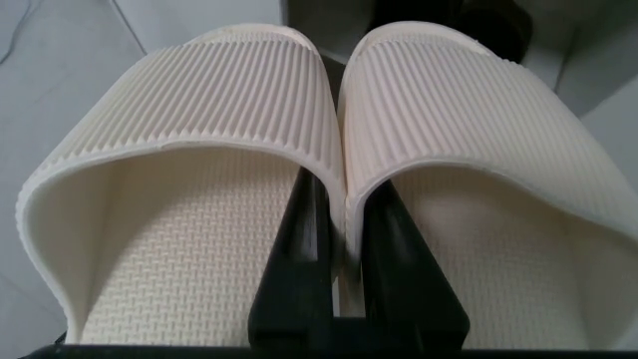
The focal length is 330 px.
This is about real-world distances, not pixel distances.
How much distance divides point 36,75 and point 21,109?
119 millimetres

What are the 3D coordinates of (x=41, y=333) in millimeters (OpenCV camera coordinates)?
(-561, 318, 665)

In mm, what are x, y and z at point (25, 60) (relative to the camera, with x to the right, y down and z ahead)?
(-852, -348, 954)

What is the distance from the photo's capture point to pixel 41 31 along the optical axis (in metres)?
1.003

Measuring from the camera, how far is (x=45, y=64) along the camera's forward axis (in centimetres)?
94.4

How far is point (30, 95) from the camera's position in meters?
0.895

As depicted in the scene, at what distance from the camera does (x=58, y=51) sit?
0.962 metres

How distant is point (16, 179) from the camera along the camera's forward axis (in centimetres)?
79.9

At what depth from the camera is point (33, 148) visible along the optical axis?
829mm

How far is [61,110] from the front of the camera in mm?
868

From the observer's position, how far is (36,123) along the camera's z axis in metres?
0.857

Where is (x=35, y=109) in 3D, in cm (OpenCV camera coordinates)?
(-75.5, -18.8, 87.4)

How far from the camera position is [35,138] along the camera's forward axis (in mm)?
840
